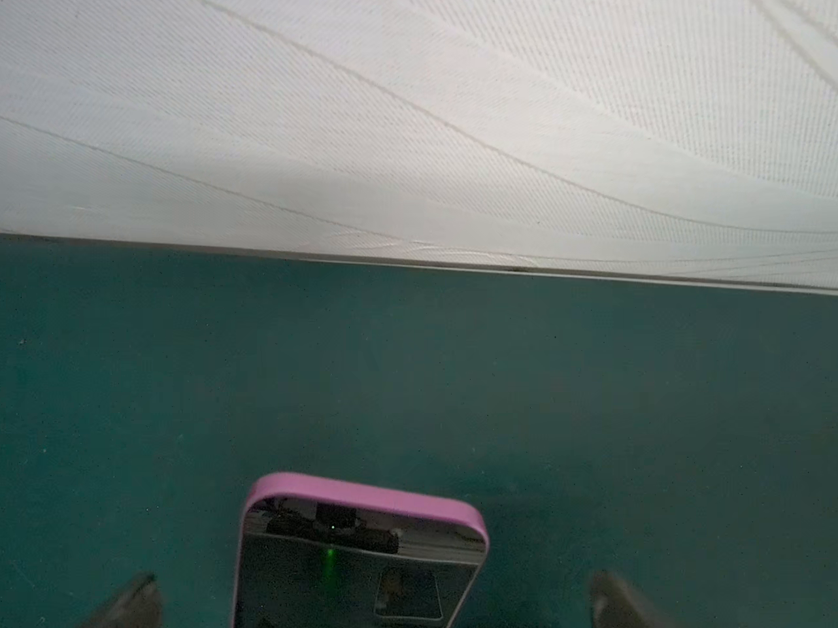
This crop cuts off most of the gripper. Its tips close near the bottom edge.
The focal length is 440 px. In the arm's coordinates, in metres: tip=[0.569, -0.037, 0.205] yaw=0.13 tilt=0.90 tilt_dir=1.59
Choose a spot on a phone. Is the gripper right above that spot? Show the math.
Phone: at (345, 626)
Spot straight below the gripper: (351, 594)
Error right in the image ≈ 0.000 m
Error up in the image ≈ -0.009 m
Image right, in the arm's axes = (cos(yaw), sin(yaw)) = (cos(0.13), sin(0.13)) = (0.992, 0.130)
Image up, in the arm's axes = (-sin(yaw), cos(yaw)) = (-0.130, 0.992)
Move = error right * image right + error up * image up = 0.000 * (0.992, 0.130) + (-0.009) * (-0.130, 0.992) = (0.001, -0.009) m
Target = tip + move = (0.569, -0.037) + (0.001, -0.009) = (0.570, -0.046) m
Distance to move = sqrt(0.001^2 + (-0.009)^2) = 0.009 m
Lined up (within 0.02 m)? 0.009 < 0.02, so yes
